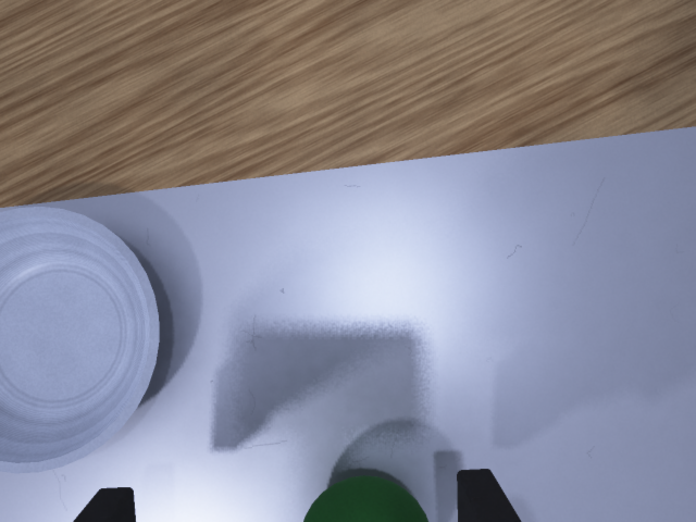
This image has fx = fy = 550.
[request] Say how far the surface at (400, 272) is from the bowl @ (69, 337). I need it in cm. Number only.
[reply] 11.4
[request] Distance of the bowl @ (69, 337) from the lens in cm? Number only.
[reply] 18.5
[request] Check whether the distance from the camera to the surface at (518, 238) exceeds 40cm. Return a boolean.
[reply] False
